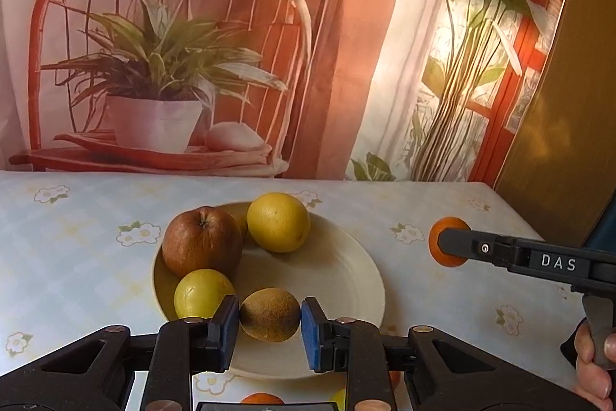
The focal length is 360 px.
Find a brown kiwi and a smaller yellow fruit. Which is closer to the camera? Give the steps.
Brown kiwi: at (270, 313), depth ≈ 14.4 cm
Smaller yellow fruit: at (201, 293), depth ≈ 23.8 cm
Comparison: 14.4 < 23.8
Closer to the camera: brown kiwi
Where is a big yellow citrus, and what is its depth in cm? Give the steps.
Position in the image: (280, 222)
Edges: (247, 227), (310, 218)
Size in pixels = √((310 − 247)² + (227 − 218)²) = 64 px
Actual size ≈ 5.8 cm
Distance from the camera = focal length × actual size / size in pixels = 360 × 5.8 / 64 = 32.6 cm
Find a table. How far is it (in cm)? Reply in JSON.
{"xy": [37, 260], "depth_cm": 28.2}
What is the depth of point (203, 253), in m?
0.27
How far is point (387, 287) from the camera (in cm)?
33.1
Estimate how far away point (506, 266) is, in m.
0.16
